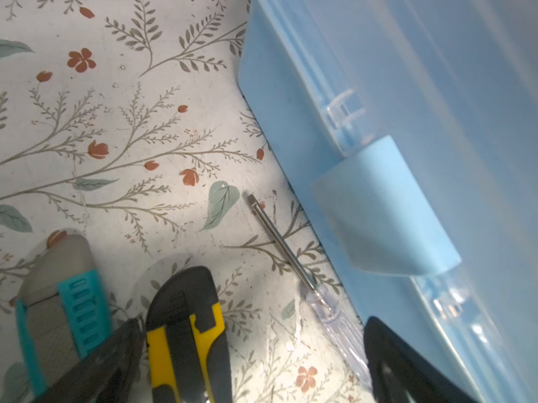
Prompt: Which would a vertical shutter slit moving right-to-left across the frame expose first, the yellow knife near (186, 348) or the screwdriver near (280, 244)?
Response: the screwdriver

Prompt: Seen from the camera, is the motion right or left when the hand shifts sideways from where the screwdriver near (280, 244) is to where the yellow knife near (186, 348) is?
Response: left

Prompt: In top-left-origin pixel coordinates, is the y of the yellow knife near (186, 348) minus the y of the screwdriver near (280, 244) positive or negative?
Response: positive

